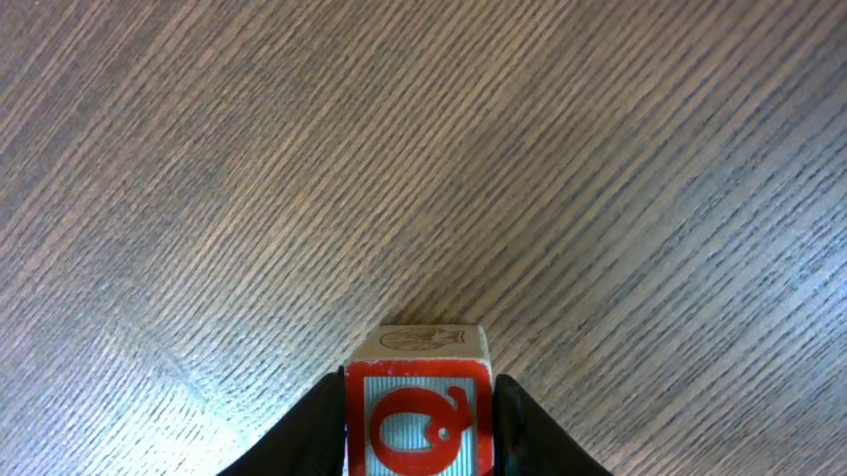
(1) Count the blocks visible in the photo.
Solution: There is one block.
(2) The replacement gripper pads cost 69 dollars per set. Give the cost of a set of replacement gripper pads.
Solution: 69 dollars
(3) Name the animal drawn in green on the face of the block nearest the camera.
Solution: The marking on that face is red rather than green, and it looks like a curved letter, not an animal.
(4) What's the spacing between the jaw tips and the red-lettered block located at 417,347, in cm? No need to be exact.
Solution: 1
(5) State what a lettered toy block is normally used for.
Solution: It is normally used by children for stacking, building and learning letters.
